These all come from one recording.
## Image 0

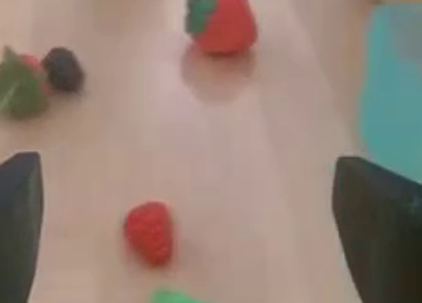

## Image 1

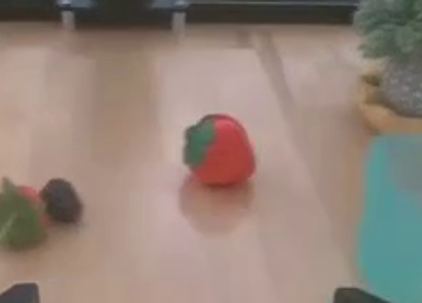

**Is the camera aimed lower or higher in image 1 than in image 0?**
Higher.

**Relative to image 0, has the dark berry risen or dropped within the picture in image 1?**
Dropped.

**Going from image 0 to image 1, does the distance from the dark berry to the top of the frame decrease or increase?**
Increase.

